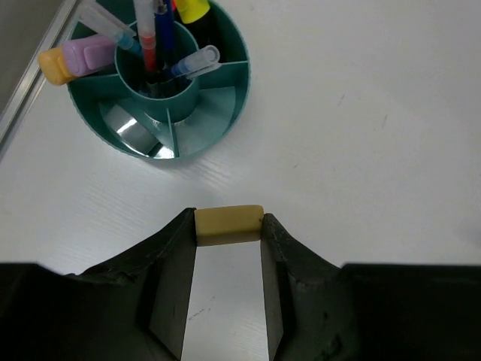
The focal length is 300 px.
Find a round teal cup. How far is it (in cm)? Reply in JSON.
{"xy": [214, 113], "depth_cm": 31.3}
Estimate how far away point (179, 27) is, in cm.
21.9
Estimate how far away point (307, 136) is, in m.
0.360
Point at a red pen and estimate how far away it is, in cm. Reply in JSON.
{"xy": [148, 41], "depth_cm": 19.8}
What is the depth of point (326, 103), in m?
0.363
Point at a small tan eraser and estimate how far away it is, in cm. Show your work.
Position in the image: (227, 226)
Edge pixels: (228, 207), (231, 243)
Size in the image = sqrt((231 - 228)**2 + (243 - 207)**2) = 36 px
True size ~ 1.7 cm
Depth = focal length * true size / size in the image = 300 * 1.7 / 36 = 14.2 cm
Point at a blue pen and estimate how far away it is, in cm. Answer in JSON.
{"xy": [161, 10], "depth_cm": 19.9}
